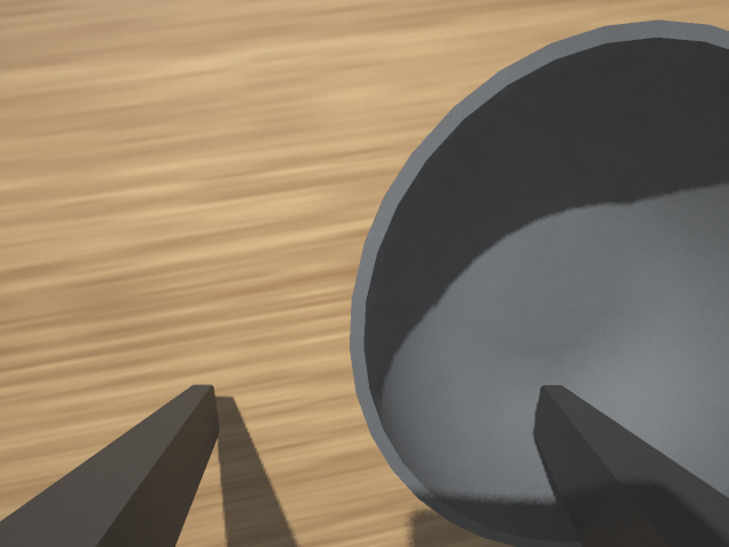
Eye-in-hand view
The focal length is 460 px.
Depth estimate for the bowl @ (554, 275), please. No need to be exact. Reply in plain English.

The bowl @ (554, 275) sits 14 cm from the camera.

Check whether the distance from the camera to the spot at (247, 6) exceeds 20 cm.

Nope.

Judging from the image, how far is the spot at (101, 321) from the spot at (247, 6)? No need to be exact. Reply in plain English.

The distance from the spot at (101, 321) to the spot at (247, 6) is 9 cm.

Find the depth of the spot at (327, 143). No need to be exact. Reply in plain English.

Looking through the camera, the spot at (327, 143) is about 12 cm away.

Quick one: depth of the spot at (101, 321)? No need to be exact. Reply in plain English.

The spot at (101, 321) sits 13 cm from the camera.

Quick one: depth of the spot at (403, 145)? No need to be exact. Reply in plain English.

The distance between the camera and the spot at (403, 145) comes out to 13 cm.

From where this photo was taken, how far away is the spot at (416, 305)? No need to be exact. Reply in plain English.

The estimated depth of the spot at (416, 305) from the camera is 13 cm.

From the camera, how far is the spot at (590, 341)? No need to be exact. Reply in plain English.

Looking through the camera, the spot at (590, 341) is about 14 cm away.

